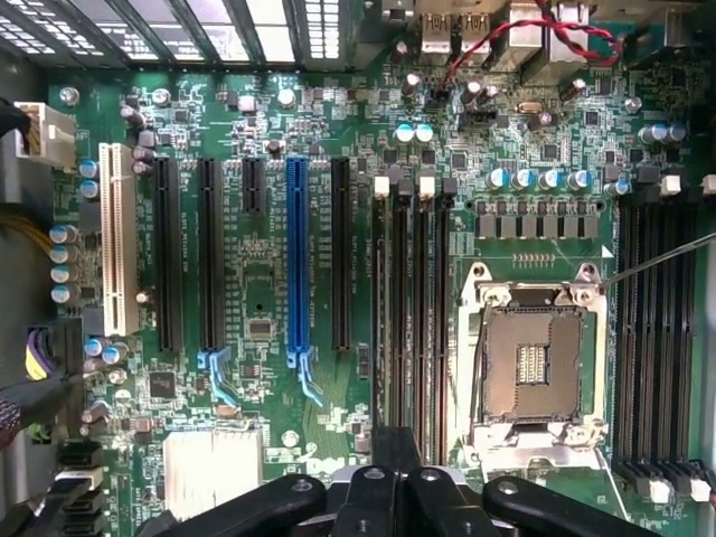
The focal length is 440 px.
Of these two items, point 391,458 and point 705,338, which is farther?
point 705,338

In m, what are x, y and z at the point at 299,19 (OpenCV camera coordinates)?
(-0.022, -0.095, 0.163)

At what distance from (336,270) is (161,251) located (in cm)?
8.2

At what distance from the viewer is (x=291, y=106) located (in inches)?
8.25

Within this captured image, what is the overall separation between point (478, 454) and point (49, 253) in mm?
225

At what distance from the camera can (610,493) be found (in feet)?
0.745

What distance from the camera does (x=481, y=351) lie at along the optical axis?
219 mm

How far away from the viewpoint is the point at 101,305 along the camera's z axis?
0.208m

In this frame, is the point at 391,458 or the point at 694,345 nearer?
the point at 391,458

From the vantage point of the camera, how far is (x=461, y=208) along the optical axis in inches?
8.51

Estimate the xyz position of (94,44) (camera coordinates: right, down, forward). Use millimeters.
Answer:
(-110, -96, 182)

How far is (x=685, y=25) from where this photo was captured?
194mm

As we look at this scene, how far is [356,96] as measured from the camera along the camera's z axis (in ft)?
0.693

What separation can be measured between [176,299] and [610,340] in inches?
8.56

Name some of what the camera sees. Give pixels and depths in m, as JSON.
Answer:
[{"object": "processor socket", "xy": [536, 365], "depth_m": 0.221}]

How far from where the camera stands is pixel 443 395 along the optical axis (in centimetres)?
21.9

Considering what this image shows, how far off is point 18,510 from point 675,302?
332 millimetres
